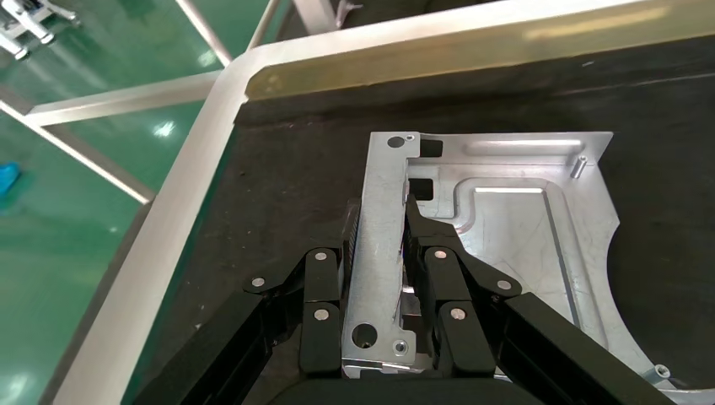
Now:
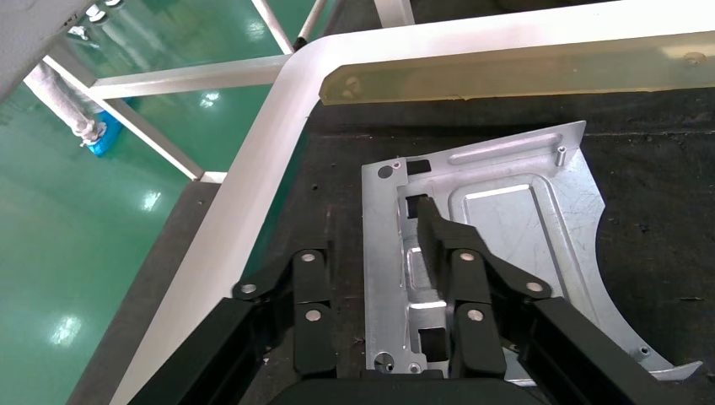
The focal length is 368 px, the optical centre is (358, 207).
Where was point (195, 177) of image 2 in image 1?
[146, 201]
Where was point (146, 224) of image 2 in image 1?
[97, 256]
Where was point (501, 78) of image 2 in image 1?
[399, 65]
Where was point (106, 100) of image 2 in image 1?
[44, 127]
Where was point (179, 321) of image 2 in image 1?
[120, 316]
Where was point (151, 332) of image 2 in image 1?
[92, 332]
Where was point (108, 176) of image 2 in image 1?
[53, 211]
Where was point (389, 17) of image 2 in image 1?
[315, 28]
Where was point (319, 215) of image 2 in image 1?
[246, 197]
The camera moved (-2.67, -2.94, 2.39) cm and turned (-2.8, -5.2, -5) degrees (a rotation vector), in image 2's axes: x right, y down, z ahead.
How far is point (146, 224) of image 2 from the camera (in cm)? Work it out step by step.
Match in image 1: (97, 256)
Lens distortion: small
Without the rotation = (97, 256) rotated by (2.8, 5.2, 5) degrees = (143, 215)
Shift in y = 215 − 224 = -9 px, too small to triangulate
Estimated depth ≈ 140.7 cm
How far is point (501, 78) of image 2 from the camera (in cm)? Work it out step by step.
Match in image 1: (399, 65)
Lens distortion: small
Without the rotation = (399, 65) rotated by (2.8, 5.2, 5) degrees = (448, 47)
Shift in x = 448 − 501 = -53 px
Pixels from centre = 448 − 358 = 90 px
Depth = (focal length × move right − pixels from centre × move ahead) / shift = (368 × (-2.67) − 90 × 2.39) / (-53) = (-982.56 − 215.1) / (-53) = -1197.66 / (-53) = 22.6 cm
